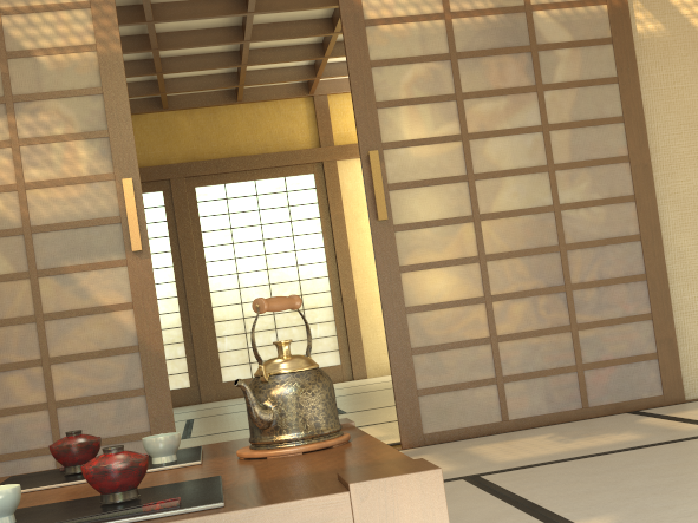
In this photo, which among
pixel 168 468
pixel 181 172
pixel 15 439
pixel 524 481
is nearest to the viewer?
pixel 168 468

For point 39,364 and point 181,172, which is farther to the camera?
point 181,172

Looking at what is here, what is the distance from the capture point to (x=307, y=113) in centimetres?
1066

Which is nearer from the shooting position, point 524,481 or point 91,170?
point 524,481

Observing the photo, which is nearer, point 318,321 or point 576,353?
point 576,353

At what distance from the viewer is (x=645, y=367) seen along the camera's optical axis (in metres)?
4.66

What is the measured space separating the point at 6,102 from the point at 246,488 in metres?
3.22

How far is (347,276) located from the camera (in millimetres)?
10538

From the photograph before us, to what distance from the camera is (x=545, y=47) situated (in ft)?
15.4

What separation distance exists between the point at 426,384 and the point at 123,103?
1743mm

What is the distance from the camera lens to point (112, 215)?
14.5ft

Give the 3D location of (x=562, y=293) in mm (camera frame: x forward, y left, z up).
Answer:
(4631, -954, -142)

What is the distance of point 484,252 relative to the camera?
459cm

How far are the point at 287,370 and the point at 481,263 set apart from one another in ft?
8.97

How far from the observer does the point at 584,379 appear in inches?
181

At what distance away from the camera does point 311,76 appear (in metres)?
9.95

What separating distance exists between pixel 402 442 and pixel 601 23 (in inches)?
82.3

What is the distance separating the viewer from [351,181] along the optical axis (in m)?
10.7

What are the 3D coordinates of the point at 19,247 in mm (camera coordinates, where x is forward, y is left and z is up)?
(4344, 1341, 55)

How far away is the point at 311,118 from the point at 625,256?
636 centimetres

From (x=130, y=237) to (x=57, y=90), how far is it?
684mm

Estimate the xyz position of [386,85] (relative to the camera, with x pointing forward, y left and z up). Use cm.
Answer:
(460, -17, 77)

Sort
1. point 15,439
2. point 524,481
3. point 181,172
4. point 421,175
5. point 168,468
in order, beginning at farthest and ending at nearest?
point 181,172 > point 421,175 > point 15,439 > point 524,481 > point 168,468
